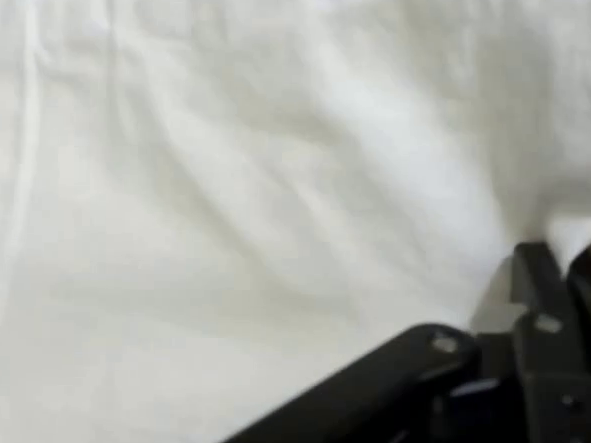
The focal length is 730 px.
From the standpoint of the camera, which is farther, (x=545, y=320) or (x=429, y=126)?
(x=429, y=126)

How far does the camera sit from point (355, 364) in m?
0.12

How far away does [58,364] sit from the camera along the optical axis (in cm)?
18.8

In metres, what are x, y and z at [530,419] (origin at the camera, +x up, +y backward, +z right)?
(-0.026, -0.091, 0.030)

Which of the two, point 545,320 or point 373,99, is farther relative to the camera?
point 373,99

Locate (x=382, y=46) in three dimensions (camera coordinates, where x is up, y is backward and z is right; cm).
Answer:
(3.7, -15.5, 1.9)

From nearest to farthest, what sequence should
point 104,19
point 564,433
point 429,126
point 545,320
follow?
point 564,433
point 545,320
point 429,126
point 104,19

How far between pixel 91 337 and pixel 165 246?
2.9 centimetres

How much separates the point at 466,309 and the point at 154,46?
9.4cm

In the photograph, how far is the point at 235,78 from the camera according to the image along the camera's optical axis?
169mm

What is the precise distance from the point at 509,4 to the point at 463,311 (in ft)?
0.21

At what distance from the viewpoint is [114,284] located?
184mm

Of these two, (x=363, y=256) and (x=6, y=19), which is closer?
(x=363, y=256)

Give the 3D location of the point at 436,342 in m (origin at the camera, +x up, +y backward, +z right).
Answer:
(-0.020, -0.117, 0.023)

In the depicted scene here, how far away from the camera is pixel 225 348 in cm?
17.3

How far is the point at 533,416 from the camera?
0.300 ft

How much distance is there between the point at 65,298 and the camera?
188 millimetres

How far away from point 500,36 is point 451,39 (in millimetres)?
11

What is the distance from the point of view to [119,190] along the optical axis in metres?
0.18

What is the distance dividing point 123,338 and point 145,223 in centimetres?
2.8

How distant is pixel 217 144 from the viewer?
0.17 meters

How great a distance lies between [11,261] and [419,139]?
10.6 cm

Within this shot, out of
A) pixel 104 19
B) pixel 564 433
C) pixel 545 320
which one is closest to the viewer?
pixel 564 433
